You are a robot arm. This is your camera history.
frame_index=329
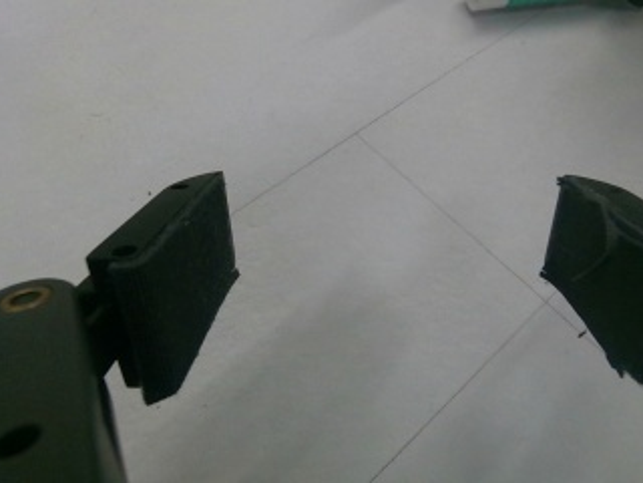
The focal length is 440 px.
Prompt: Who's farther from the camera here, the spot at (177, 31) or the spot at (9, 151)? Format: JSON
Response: {"estimate": "spot at (177, 31)"}

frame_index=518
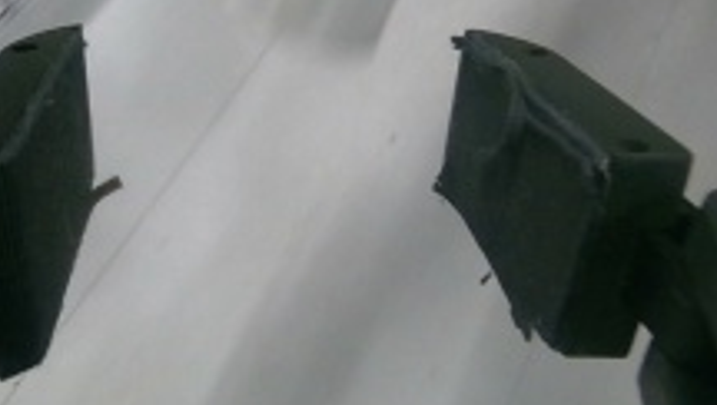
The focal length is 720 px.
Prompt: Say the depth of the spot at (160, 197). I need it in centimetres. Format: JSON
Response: {"estimate_cm": 18}

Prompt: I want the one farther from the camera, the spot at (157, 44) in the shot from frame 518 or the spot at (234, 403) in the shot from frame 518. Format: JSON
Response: {"estimate": "spot at (157, 44) in the shot from frame 518"}

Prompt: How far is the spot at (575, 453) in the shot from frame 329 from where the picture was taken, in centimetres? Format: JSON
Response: {"estimate_cm": 11}

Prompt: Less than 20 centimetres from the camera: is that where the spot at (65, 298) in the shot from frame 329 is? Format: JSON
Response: {"estimate": true}

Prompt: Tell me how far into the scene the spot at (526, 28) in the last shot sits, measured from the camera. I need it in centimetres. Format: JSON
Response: {"estimate_cm": 21}

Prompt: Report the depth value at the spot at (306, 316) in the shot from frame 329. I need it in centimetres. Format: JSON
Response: {"estimate_cm": 13}

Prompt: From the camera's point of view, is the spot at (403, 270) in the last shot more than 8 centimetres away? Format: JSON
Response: {"estimate": true}

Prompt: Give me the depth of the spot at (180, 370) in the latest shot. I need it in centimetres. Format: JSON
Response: {"estimate_cm": 16}

